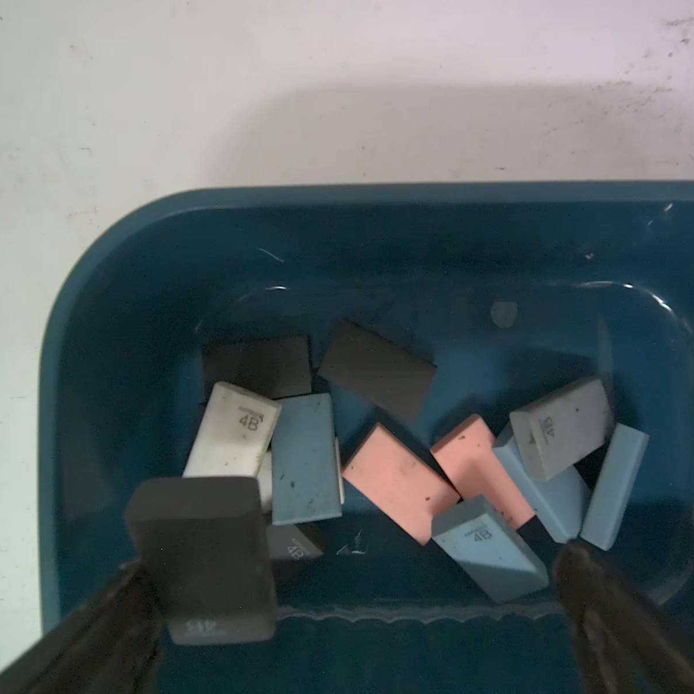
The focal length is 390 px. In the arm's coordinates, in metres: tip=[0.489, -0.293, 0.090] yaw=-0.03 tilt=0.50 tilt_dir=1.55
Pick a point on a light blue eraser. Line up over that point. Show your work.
Light blue eraser: at (305, 459)
Spot straight below the gripper: (368, 479)
Gap right in the picture ≈ -0.023 m
Gap up in the picture ≈ 0.010 m
Picture right, in the arm's axes = (cos(yaw), sin(yaw)) = (cos(-0.03), sin(-0.03)) = (1.000, -0.030)
Picture up, in the arm's axes = (-sin(yaw), cos(yaw)) = (0.030, 1.000)
Move = gap right × picture right + gap up × picture up = -0.023 × (1.000, -0.030) + 0.010 × (0.030, 1.000) = (-0.023, 0.011) m
New position = tip + move = (0.489, -0.293) + (-0.023, 0.011) = (0.466, -0.282) m
Length of the move = √((-0.023)² + 0.011²) = 0.025 m
Lined up already (within 0.02 m)? 0.025 ≥ 0.02, so no
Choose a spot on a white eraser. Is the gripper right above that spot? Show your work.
White eraser: at (233, 432)
Spot straight below the gripper: (368, 479)
Gap right in the picture ≈ -0.049 m
Gap up in the picture ≈ 0.022 m
Picture right, in the arm's axes = (cos(yaw), sin(yaw)) = (cos(-0.03), sin(-0.03)) = (1.000, -0.030)
Picture up, in the arm's axes = (-sin(yaw), cos(yaw)) = (0.030, 1.000)
Move = gap right × picture right + gap up × picture up = -0.049 × (1.000, -0.030) + 0.022 × (0.030, 1.000) = (-0.048, 0.023) m
New position = tip + move = (0.489, -0.293) + (-0.048, 0.023) = (0.441, -0.270) m
Length of the move = √((-0.048)² + 0.023²) = 0.053 m
Lined up (within 0.02 m)? 0.053 ≥ 0.02, so no
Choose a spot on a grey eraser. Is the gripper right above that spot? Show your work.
Grey eraser: at (559, 427)
Spot straight below the gripper: (368, 479)
Gap right in the picture ≈ 0.073 m
Gap up in the picture ≈ 0.022 m
Picture right, in the arm's axes = (cos(yaw), sin(yaw)) = (cos(-0.03), sin(-0.03)) = (1.000, -0.030)
Picture up, in the arm's axes = (-sin(yaw), cos(yaw)) = (0.030, 1.000)
Move = gap right × picture right + gap up × picture up = 0.073 × (1.000, -0.030) + 0.022 × (0.030, 1.000) = (0.074, 0.020) m
New position = tip + move = (0.489, -0.293) + (0.074, 0.020) = (0.563, -0.273) m
Length of the move = √(0.074² + 0.020²) = 0.077 m
Lined up (within 0.02 m)? 0.077 ≥ 0.02, so no
